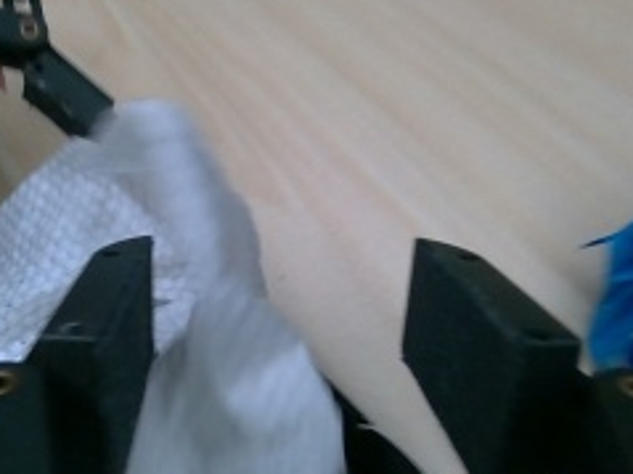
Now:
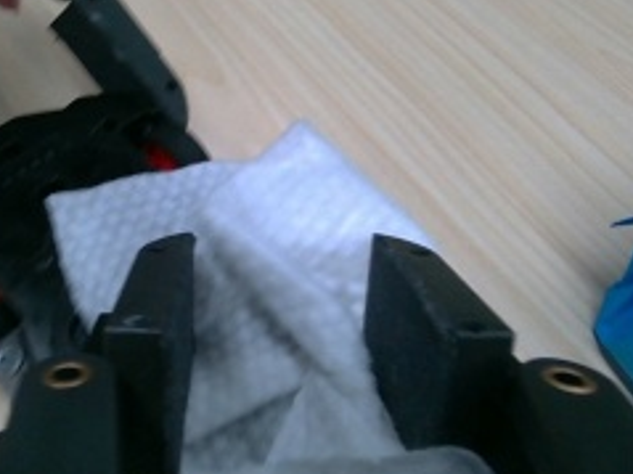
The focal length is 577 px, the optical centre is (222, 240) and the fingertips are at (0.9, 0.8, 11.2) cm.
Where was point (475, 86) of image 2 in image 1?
[468, 105]
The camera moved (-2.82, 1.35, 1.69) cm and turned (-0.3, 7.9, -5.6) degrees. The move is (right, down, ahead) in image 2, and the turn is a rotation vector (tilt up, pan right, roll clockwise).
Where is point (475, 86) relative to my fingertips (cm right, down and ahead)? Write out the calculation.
Match in image 1: (468, 105)
Lens distortion: small
With the camera's turn undone = (468, 105) rotated by (0.3, -7.9, 5.6) degrees = (390, 128)
Parallax in x = 390 − 475 = -85 px
Pixels from centre = 390 − 222 = 168 px
Depth = (focal length × move right − pixels from centre × move ahead) / parallax = (577 × (-2.82) − 168 × 1.69) / (-85) = (-1627.14 − 283.92) / (-85) = -1911.06 / (-85) = 22.5 cm
Right of the camera = (x − centre x) × depth / focal length = (475 − 222) × 22.5 / 577 = 9.9 cm
Down from the camera = (y − centre y) × depth / focal length = (86 − 240) × 22.5 / 577 = -6.0 cm
From the fingertips = (right, down, depth) − fingertips = (9.9, -6.0, 22.5) − (0.9, 0.8, 11.2) = (9.0, -6.8, 11.3) cm
Is that point where the fingertips would close? no
